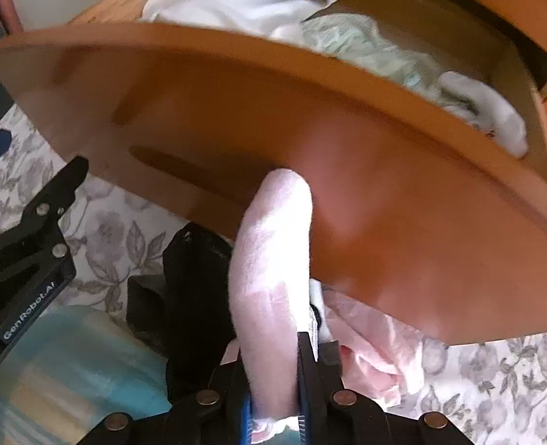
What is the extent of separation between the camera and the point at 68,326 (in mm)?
171

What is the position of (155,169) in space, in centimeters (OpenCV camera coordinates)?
(-6.5, -3.1, 15.6)

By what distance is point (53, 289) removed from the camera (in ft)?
0.331

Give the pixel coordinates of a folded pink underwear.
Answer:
(271, 269)

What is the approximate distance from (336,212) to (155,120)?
8.4cm

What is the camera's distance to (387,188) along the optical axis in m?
0.088

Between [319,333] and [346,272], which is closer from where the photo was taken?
[346,272]

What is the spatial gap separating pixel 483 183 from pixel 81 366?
227 millimetres

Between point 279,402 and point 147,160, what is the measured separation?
0.136 m

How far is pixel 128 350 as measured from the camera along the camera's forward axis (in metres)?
0.178

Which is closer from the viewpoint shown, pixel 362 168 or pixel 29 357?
pixel 362 168

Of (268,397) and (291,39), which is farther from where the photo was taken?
(291,39)

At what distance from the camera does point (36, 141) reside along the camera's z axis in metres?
0.399

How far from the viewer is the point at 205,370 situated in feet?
0.554

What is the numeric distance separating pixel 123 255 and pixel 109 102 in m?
0.250

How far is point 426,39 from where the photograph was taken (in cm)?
26.7

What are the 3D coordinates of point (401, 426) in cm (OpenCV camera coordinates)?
(3.5, 5.3, 6.0)

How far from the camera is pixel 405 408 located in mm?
261

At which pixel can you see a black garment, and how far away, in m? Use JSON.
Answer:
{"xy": [189, 289], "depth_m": 0.203}

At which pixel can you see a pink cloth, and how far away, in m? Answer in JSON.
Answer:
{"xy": [378, 347], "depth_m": 0.237}
